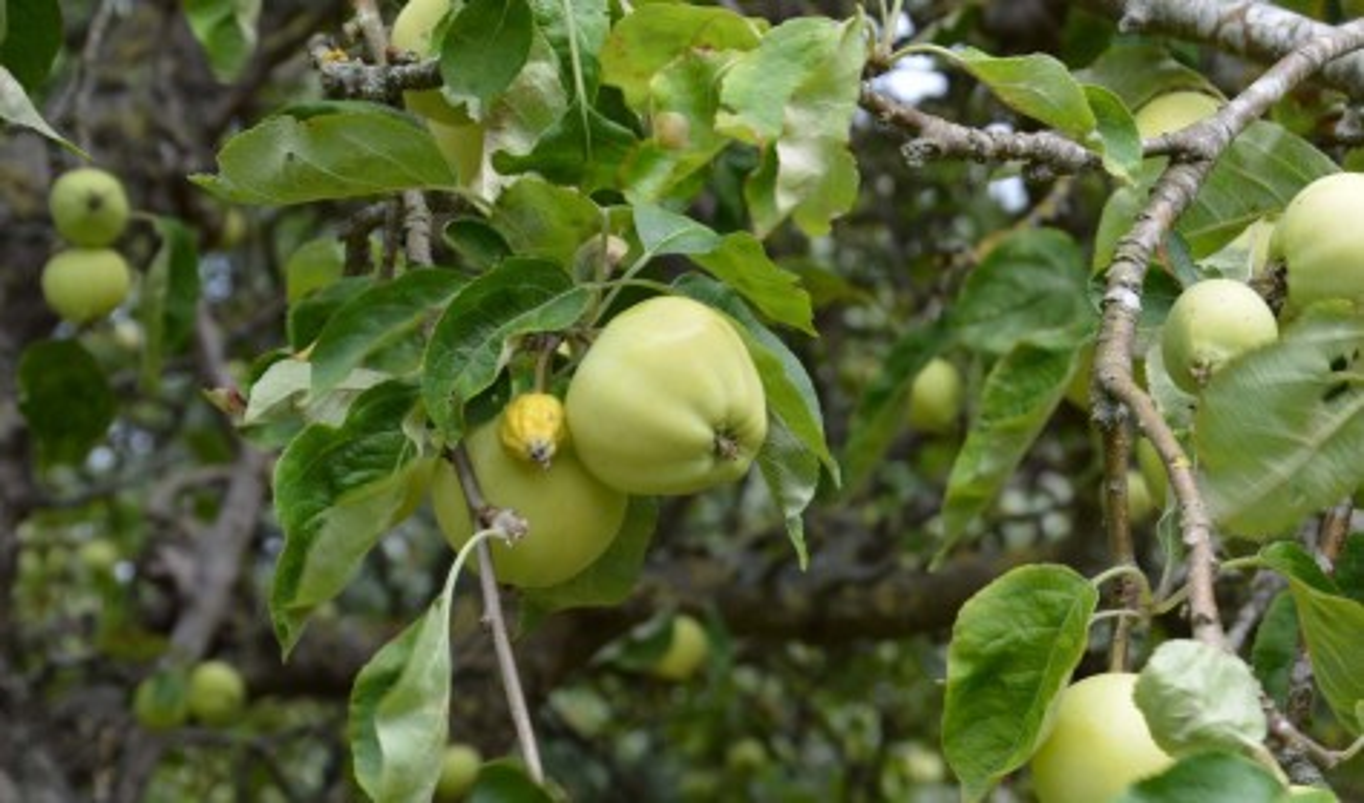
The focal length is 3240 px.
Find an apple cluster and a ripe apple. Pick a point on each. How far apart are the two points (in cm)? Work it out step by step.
Apple cluster: at (614, 438), depth ≈ 96.7 cm
Ripe apple: at (669, 401), depth ≈ 96.0 cm
Gap in the image plane ≈ 2.0 cm
Depth gap = 96.7 - 96.0 = 0.7 cm
Distance = sqrt(gap in the image plane^2 + depth gap^2) = sqrt(2.0^2 + 0.7^2) = 2.1 cm
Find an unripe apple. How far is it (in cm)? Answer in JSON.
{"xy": [1212, 329], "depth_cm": 93.6}
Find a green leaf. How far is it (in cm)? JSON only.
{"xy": [338, 502], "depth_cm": 98.7}
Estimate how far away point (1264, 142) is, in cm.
110.9
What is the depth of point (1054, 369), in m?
1.15
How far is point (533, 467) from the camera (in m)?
0.99
